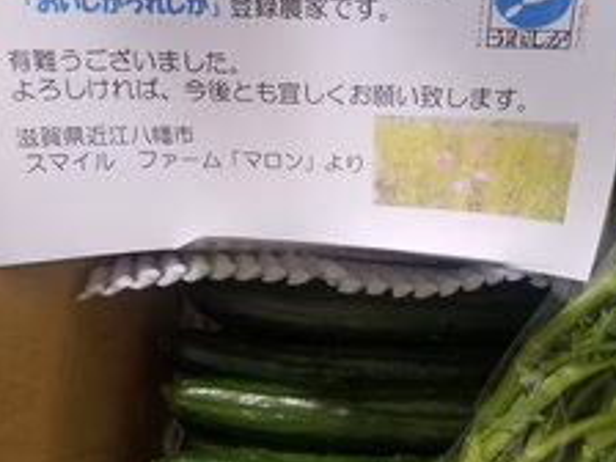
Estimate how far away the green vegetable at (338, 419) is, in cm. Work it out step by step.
Endpoints: (167, 401), (464, 427)
Actual span ≈ 12.6 cm
Span in pixels = √((464 - 167)² + (427 - 401)²) = 298 px
Focal length ≈ 830 px
Depth = focal length · actual span / span in pixels = 830 · 12.6 / 298 = 35.1 cm
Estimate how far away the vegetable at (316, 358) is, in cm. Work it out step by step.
Endpoints: (173, 352), (488, 373)
Actual span ≈ 13.9 cm
Span in pixels = √((488 - 173)² + (373 - 352)²) = 316 px
Depth = focal length · actual span / span in pixels = 830 · 13.9 / 316 = 36.5 cm
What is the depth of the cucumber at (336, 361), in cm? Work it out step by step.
Endpoints: (174, 352), (490, 372)
Actual span ≈ 13.9 cm
Span in pixels = √((490 - 174)² + (372 - 352)²) = 317 px
Depth = focal length · actual span / span in pixels = 830 · 13.9 / 317 = 36.4 cm
